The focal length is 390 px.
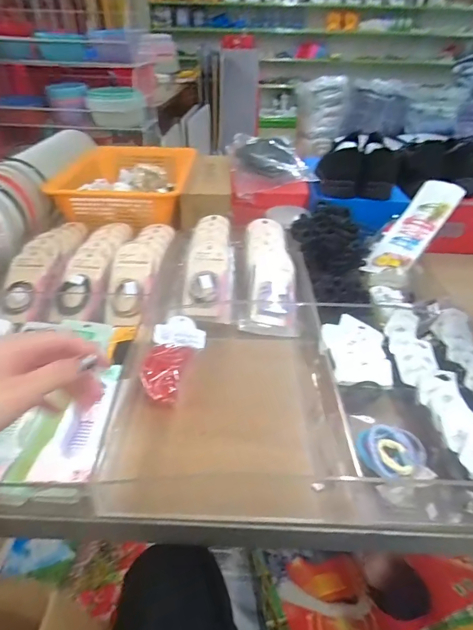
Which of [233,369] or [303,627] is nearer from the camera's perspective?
[233,369]

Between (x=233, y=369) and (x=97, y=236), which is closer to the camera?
(x=233, y=369)

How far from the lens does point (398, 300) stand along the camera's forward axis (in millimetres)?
632

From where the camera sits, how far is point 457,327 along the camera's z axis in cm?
56.3

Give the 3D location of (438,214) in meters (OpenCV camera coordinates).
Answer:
(0.405, -0.200, 0.776)

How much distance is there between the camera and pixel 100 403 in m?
0.426

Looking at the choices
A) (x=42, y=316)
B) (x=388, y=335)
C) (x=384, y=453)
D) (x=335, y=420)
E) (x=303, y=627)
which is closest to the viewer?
(x=384, y=453)

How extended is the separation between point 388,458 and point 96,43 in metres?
2.718

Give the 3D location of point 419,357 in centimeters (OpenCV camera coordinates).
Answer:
(25.2, 5.9, 53.6)

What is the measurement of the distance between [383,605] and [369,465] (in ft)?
2.032

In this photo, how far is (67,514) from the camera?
0.354 m

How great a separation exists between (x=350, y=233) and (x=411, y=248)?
129mm

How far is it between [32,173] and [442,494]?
902 mm

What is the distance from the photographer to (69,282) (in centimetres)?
63.6

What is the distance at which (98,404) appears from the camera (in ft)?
1.393

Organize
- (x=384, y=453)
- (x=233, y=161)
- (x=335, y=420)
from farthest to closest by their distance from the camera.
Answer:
(x=233, y=161)
(x=335, y=420)
(x=384, y=453)

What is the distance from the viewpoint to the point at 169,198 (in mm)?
847

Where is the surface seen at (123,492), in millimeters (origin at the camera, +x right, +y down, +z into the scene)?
(-115, 181, 394)

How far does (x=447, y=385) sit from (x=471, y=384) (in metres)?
0.064

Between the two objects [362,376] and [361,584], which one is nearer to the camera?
[362,376]

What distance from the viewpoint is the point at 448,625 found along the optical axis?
0.749 meters

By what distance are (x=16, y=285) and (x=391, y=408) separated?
23.41 inches

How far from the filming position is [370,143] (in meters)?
0.839
